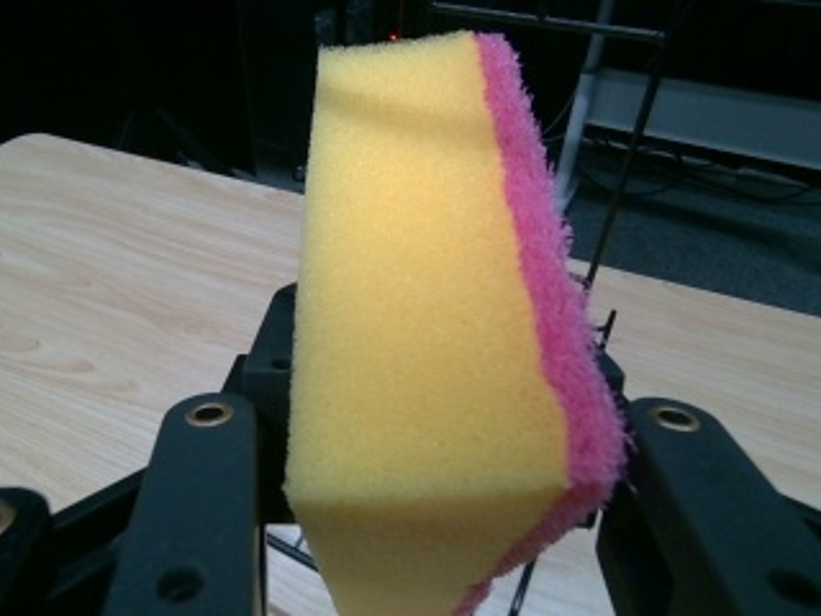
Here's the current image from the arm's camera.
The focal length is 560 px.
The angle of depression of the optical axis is 42°.
